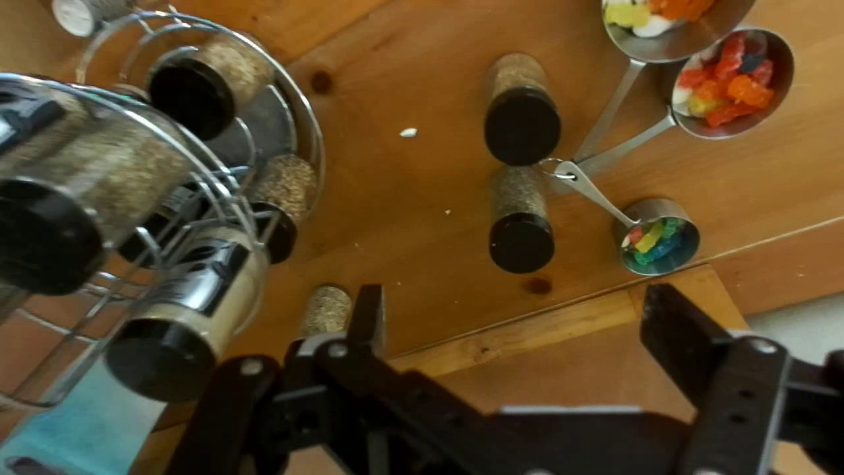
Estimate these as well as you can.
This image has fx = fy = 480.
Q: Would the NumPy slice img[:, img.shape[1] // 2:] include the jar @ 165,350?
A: no
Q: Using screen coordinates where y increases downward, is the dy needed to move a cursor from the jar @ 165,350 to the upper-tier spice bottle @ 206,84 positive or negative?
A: negative
